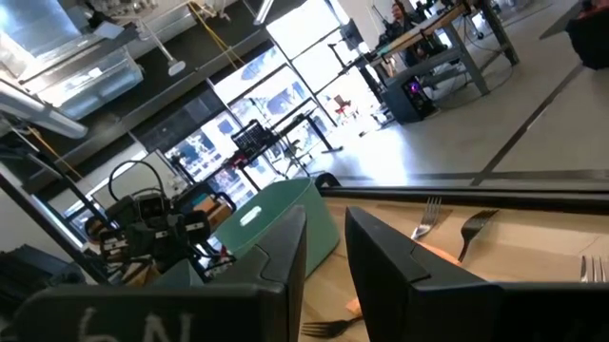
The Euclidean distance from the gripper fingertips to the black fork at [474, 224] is 12.3 in.
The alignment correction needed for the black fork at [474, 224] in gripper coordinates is 7.3 in right and 5.0 in down.
